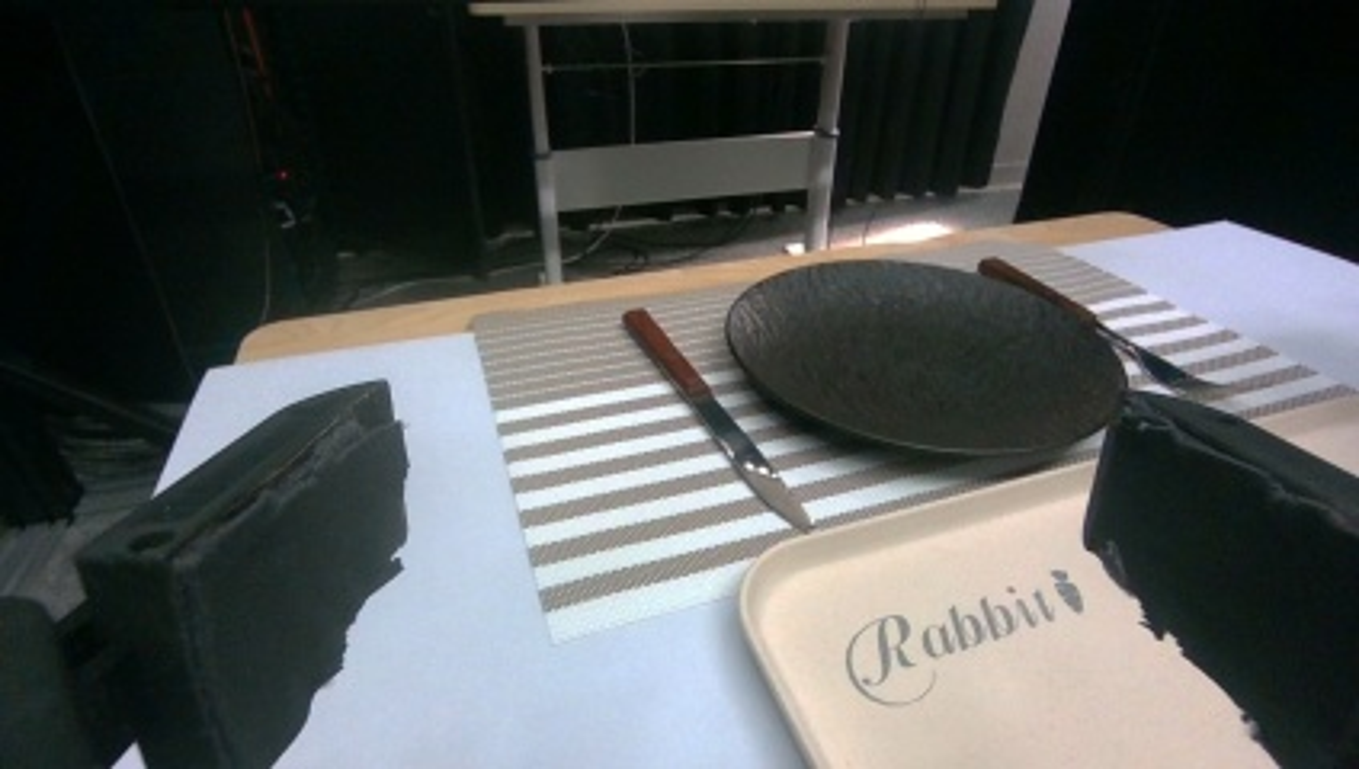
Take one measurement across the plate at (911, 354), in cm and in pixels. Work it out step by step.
Physical size ≈ 20.2 cm
Opposite edges: (725, 332), (1122, 382)
Size in pixels = √((1122 − 725)² + (382 − 332)²) = 400 px
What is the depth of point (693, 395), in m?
0.36
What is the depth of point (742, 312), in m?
0.41
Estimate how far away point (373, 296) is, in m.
1.88
